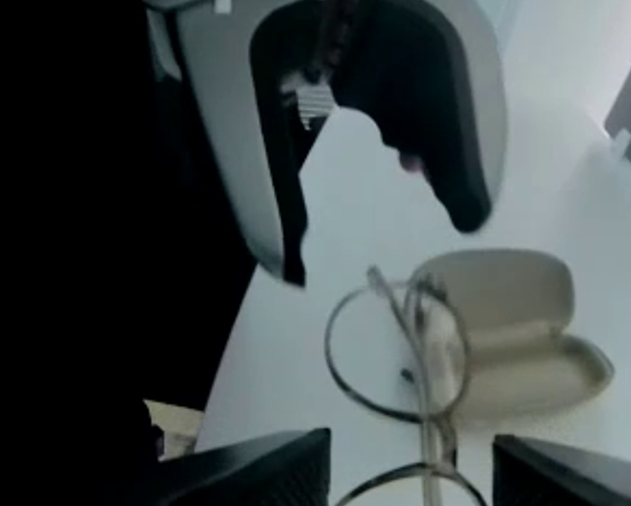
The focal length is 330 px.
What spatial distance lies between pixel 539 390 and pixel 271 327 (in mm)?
228

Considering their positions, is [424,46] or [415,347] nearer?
[424,46]

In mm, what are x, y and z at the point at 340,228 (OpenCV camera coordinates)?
(27, -27, 362)

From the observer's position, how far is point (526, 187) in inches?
15.89

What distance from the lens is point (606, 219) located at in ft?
1.146

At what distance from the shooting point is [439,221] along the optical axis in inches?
14.19

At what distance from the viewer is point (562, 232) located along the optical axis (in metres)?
0.338

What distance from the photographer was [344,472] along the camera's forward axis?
0.205 metres

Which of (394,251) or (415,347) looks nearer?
(415,347)

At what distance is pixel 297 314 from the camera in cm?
29.5

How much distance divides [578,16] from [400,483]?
1044 mm

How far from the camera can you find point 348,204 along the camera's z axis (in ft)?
1.268

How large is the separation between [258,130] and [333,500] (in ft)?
0.741

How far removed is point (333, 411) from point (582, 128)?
30.37 inches

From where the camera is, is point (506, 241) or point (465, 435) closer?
point (465, 435)

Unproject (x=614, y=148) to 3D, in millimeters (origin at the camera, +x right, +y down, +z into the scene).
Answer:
(592, -233, 472)

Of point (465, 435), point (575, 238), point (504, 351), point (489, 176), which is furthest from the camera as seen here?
point (575, 238)

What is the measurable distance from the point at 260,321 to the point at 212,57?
0.730ft

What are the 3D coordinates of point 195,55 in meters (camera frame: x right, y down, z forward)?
(-0.045, -0.069, 0.110)

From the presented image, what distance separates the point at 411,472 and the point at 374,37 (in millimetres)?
265

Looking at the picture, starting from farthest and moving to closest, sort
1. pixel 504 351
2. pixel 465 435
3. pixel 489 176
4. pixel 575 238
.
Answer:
pixel 575 238
pixel 504 351
pixel 465 435
pixel 489 176

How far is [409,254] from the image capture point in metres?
0.331

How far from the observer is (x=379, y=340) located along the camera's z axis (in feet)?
0.885
